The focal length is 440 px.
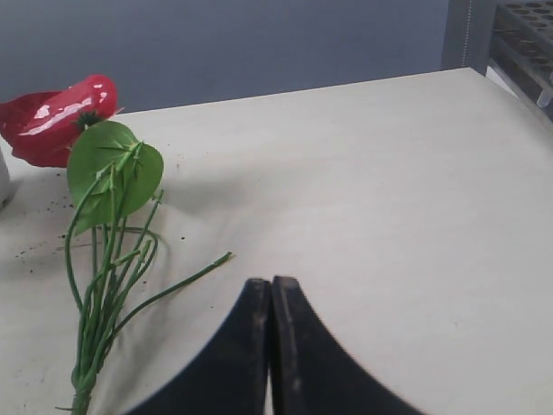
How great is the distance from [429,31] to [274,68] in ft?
1.017

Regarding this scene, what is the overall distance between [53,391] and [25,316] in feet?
0.277

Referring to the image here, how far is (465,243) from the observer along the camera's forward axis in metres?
0.370

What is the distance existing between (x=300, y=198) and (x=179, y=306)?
0.161m

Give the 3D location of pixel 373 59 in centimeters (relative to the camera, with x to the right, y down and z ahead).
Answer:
(19.6, -29.9, 89.6)

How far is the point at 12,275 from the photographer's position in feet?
1.307

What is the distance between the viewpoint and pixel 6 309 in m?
0.364

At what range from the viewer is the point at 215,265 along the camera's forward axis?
375mm

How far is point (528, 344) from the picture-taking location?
0.293 metres

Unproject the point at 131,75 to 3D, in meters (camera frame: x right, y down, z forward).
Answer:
(-0.289, -0.263, 0.879)

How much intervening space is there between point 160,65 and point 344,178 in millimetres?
565

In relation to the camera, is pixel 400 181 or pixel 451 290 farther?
pixel 400 181

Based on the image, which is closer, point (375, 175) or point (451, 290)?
point (451, 290)

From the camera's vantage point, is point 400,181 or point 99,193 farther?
point 400,181

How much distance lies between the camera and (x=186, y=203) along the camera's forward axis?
45.5 centimetres

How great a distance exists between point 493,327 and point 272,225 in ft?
0.641

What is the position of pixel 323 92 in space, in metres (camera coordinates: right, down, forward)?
(0.067, -0.165, 0.632)

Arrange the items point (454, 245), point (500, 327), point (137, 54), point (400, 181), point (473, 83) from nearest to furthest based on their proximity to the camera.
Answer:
1. point (500, 327)
2. point (454, 245)
3. point (400, 181)
4. point (473, 83)
5. point (137, 54)

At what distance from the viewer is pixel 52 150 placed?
1.342 feet

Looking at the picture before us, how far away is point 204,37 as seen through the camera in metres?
0.846

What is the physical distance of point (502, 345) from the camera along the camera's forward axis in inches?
11.57

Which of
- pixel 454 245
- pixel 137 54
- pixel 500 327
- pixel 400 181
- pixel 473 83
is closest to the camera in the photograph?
pixel 500 327

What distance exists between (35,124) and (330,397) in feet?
1.407
